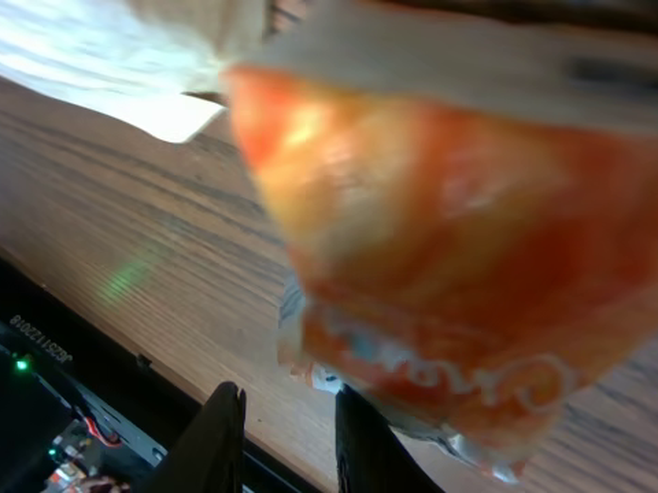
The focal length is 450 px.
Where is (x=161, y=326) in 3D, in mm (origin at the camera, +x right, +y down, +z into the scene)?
(-75, 36, 194)

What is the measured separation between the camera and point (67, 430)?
257mm

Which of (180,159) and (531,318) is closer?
(531,318)

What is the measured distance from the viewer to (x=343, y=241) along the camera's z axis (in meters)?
0.064

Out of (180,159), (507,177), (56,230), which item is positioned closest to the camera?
(507,177)

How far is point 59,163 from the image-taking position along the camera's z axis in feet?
0.486

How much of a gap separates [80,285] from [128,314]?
33 mm

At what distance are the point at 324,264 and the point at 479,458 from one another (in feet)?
0.137

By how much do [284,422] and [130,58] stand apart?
164mm

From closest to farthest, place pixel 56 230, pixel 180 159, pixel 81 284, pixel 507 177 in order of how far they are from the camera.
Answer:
pixel 507 177 < pixel 180 159 < pixel 56 230 < pixel 81 284

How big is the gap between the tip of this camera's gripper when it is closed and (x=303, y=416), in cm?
8.8

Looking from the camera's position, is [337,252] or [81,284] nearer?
[337,252]

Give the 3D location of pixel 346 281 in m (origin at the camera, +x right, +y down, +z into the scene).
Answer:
(0.002, 0.005, 0.067)

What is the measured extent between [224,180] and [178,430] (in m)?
0.175

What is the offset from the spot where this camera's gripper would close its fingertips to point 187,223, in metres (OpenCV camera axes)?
(-0.036, -0.041, 0.036)

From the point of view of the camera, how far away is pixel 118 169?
13.2 centimetres

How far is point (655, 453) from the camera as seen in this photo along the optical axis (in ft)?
0.318

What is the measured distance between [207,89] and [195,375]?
0.534ft

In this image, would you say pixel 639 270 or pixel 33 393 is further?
pixel 33 393

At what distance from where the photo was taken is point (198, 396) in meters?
0.230

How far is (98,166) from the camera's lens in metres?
0.136

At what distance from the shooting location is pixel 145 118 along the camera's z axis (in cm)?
10.2

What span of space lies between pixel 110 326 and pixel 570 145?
0.238 metres

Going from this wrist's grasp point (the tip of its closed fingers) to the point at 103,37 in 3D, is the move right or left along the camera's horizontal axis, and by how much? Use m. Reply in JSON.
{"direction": "left", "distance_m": 0.024}

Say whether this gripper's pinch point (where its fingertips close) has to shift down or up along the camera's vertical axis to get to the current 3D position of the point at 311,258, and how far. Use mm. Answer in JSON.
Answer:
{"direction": "up", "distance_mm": 33}

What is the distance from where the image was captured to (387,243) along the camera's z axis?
0.060 meters

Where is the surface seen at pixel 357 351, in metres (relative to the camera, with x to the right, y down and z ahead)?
(0.004, 0.017, 0.072)
